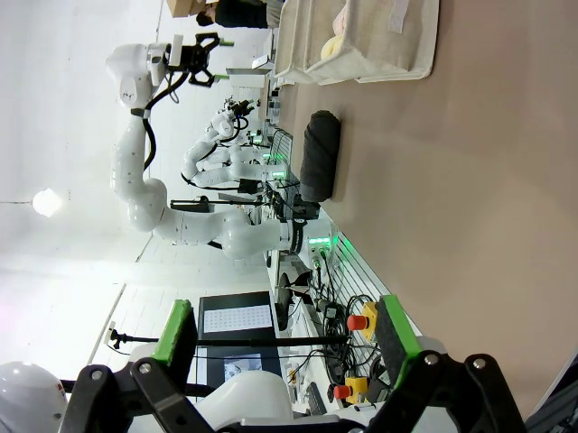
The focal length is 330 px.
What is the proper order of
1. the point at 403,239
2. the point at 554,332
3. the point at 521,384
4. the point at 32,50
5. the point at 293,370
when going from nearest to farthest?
the point at 554,332
the point at 521,384
the point at 403,239
the point at 293,370
the point at 32,50

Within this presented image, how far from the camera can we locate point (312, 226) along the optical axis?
1176mm

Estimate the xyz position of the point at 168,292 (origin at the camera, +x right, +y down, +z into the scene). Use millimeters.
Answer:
(-1546, 894, 3930)

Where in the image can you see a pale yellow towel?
(330,46)

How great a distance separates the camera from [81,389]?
0.083 metres

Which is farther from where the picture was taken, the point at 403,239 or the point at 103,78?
the point at 103,78

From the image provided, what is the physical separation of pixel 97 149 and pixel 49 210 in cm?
152.0

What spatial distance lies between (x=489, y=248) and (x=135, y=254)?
198.16 inches

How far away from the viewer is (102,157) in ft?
14.493

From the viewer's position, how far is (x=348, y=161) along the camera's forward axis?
0.683m

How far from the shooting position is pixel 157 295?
12.560ft

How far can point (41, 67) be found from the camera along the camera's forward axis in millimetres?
3675

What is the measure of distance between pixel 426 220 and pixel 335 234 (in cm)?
73.5

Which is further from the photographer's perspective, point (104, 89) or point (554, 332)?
point (104, 89)

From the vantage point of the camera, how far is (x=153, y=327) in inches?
129.50

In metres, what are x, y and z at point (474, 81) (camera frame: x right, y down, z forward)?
(0.204, -0.156, 0.299)

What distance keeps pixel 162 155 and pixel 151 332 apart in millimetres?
2722

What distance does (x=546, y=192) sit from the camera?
8.47 inches
